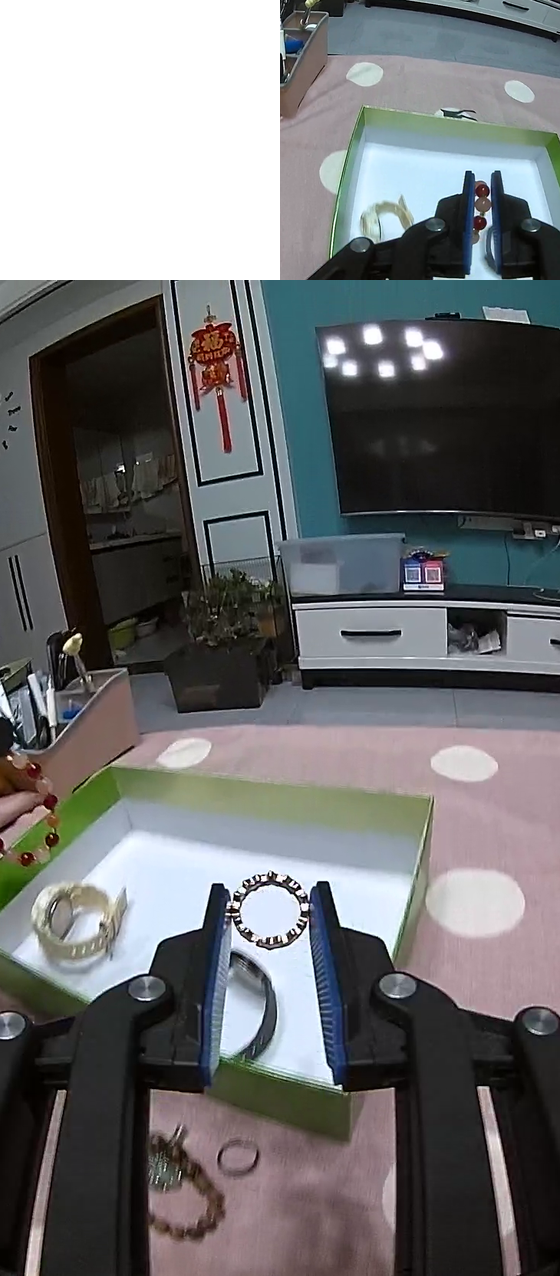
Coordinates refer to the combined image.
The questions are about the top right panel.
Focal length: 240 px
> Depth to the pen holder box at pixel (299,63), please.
333 millimeters
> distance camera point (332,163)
321 millimeters
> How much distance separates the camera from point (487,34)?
1634 millimeters
